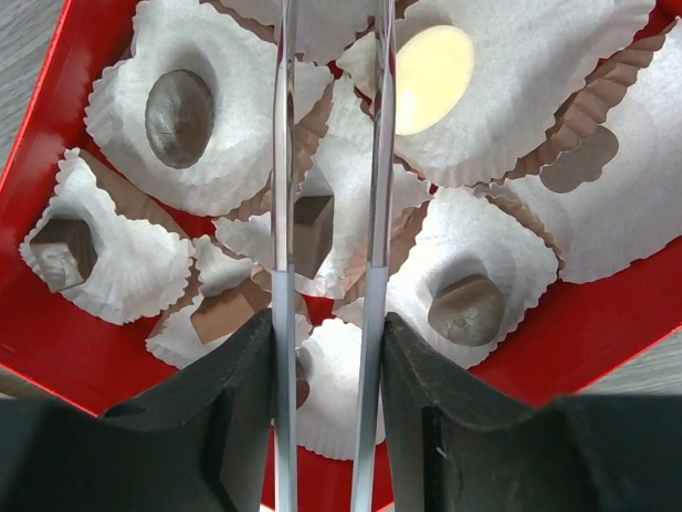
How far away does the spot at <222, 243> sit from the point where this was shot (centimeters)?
20.3 centimeters
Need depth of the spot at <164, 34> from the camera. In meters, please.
0.170 meters
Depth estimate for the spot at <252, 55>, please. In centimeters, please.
17.6 centimeters
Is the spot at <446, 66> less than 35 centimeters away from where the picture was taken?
yes
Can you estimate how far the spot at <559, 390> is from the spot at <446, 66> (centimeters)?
12.1 centimeters
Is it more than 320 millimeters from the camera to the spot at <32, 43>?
no
